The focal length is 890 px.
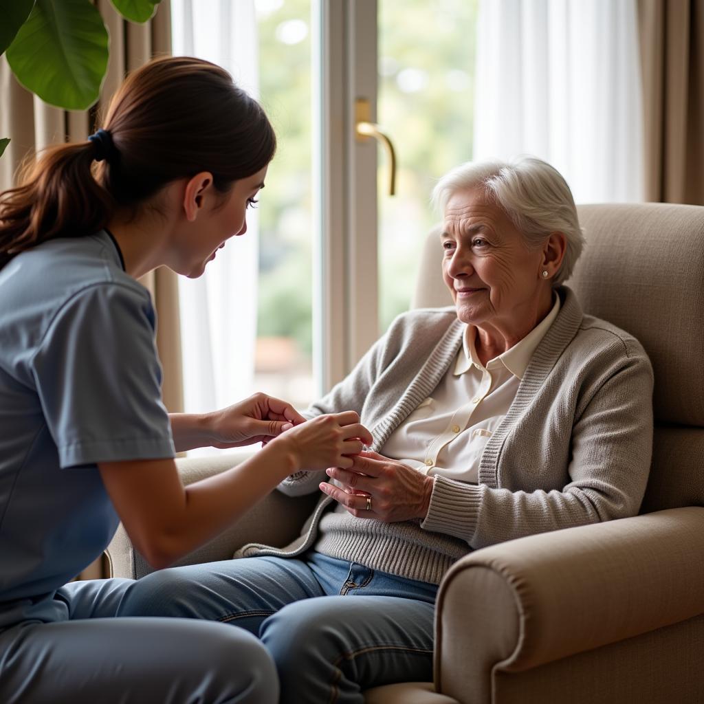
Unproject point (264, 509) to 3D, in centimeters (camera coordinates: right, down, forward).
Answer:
(-19, 35, 195)

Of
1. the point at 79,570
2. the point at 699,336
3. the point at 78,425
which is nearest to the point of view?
the point at 78,425

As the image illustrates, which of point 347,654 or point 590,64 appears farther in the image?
point 590,64

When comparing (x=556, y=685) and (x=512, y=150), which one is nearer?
(x=556, y=685)

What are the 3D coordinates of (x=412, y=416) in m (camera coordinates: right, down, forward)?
(0.13, 0.13, 1.86)

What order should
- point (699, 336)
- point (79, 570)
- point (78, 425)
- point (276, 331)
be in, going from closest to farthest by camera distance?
point (78, 425) < point (79, 570) < point (699, 336) < point (276, 331)

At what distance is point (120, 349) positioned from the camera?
1127 mm

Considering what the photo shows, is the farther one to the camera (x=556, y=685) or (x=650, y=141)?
(x=650, y=141)

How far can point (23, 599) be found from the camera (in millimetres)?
1260

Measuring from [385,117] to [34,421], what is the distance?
2.11m

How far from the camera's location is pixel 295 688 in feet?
4.39

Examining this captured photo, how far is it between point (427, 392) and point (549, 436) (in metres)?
0.31

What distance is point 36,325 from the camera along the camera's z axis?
1.15 meters

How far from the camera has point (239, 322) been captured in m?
2.64

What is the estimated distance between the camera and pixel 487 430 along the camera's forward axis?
1.74 meters

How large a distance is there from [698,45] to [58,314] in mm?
2703

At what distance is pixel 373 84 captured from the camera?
2879 mm

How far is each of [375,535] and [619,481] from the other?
458mm

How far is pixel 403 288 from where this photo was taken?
3178 mm

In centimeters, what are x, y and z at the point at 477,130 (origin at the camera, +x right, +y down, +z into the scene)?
(43, -76, 304)

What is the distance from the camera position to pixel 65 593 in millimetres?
1491

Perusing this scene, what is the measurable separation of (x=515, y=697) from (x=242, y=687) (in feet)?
1.39

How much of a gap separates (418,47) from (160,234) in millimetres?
1955
